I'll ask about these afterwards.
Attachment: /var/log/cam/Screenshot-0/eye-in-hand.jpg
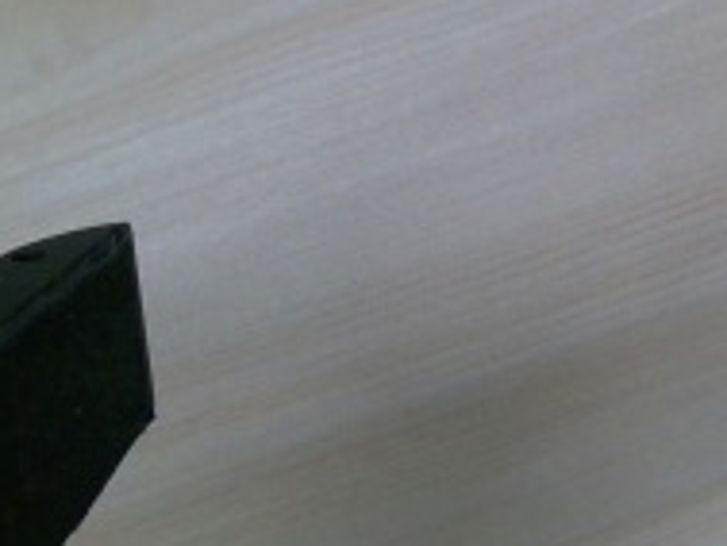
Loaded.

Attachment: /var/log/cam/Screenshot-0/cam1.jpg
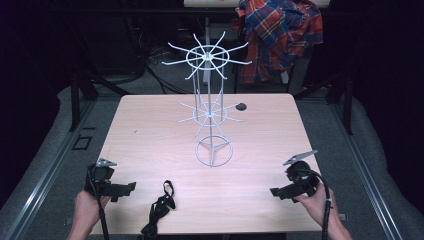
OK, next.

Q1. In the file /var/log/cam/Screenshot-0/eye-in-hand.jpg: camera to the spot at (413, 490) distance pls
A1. 6.0 inches.

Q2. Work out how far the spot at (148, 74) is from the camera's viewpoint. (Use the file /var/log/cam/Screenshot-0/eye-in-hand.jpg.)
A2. 7.0 inches.

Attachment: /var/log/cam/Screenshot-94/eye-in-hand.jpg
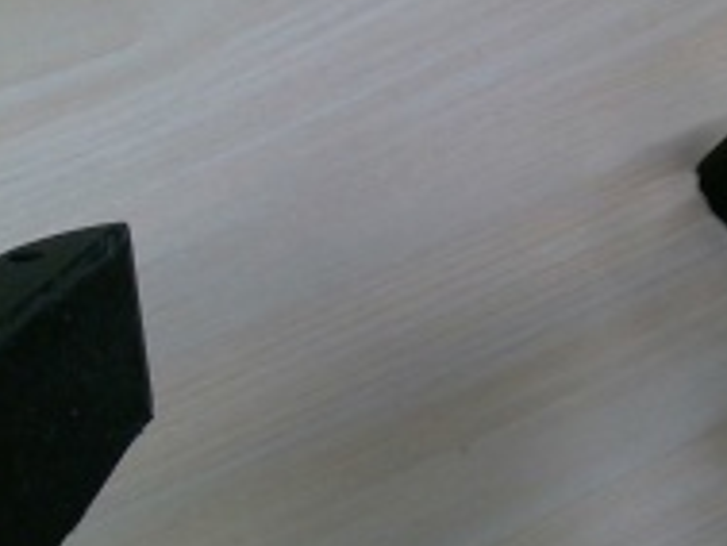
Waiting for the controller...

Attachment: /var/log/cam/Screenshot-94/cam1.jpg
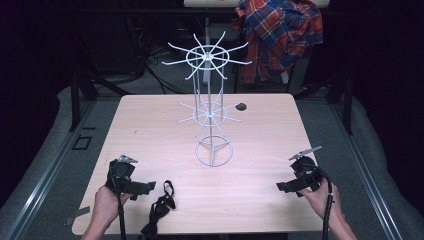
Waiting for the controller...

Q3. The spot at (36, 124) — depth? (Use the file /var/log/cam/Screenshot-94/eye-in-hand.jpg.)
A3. 7.0 inches.

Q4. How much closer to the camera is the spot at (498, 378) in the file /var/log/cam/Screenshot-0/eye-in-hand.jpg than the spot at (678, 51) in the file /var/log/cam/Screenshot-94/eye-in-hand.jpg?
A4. 0.9 inches.

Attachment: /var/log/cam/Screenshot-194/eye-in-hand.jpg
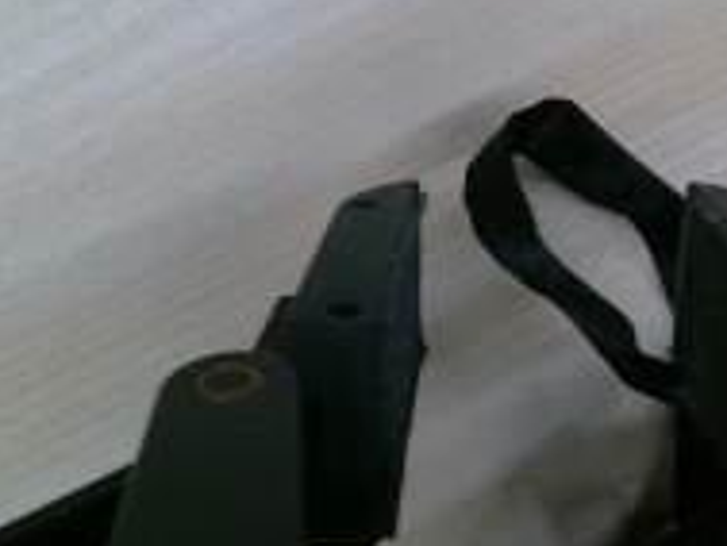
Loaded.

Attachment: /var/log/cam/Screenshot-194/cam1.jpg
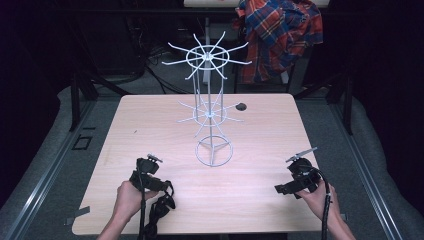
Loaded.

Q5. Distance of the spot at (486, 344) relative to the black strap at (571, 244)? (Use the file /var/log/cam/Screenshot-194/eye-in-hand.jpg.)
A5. 0.9 inches.

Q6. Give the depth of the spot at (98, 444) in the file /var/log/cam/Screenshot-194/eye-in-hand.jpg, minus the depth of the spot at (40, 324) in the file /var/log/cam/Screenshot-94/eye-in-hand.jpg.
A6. 2.3 inches.

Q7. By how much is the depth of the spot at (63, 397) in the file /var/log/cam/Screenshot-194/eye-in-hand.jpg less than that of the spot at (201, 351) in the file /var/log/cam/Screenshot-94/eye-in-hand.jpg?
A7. 1.1 inches.

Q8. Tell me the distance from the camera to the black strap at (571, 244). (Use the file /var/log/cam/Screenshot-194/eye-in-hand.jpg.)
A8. 5.5 inches.

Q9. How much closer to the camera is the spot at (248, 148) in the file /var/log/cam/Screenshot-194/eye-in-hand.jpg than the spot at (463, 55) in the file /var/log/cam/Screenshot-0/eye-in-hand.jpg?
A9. 1.2 inches.

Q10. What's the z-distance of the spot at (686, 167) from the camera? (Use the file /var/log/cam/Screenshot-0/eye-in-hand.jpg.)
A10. 6.3 inches.

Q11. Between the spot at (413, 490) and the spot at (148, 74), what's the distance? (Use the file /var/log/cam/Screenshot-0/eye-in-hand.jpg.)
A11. 3.9 inches.

